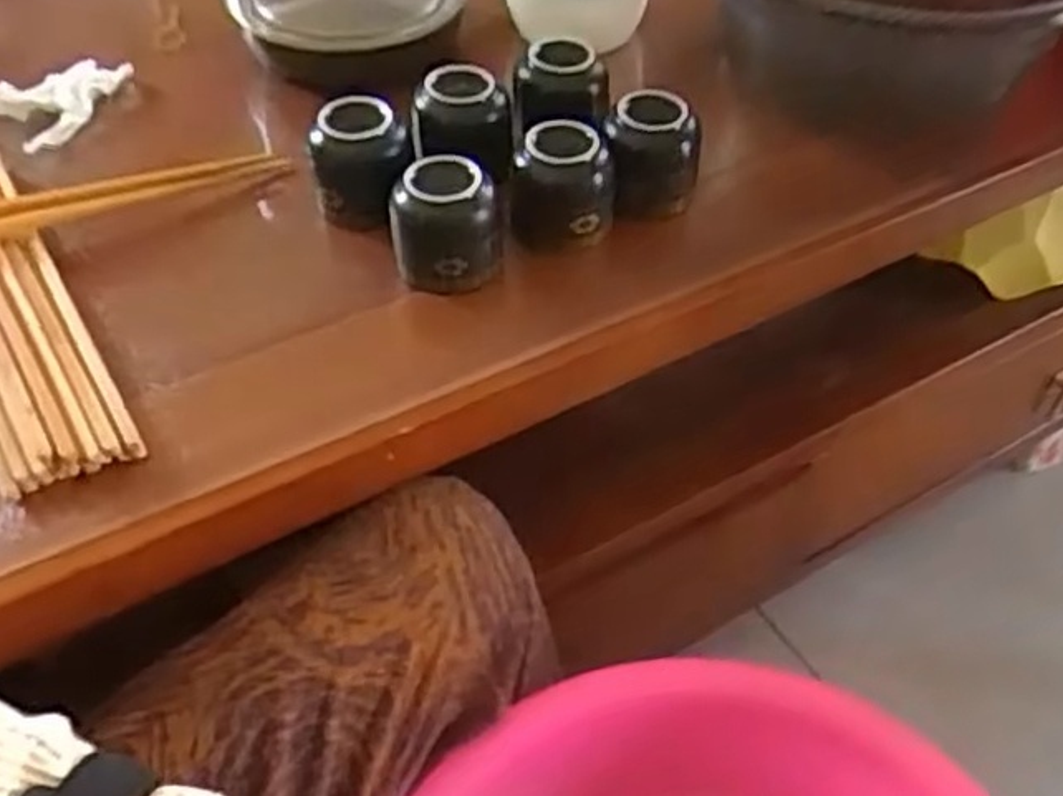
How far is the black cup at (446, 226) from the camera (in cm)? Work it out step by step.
Endpoints: (446, 155), (446, 295)
Physical size ≈ 6.8 cm
Size in pixels = 295 − 155 = 140 px
Focal length ≈ 1030 px
Depth = focal length × physical size / size in pixels = 1030 × 6.8 / 140 = 50.0 cm
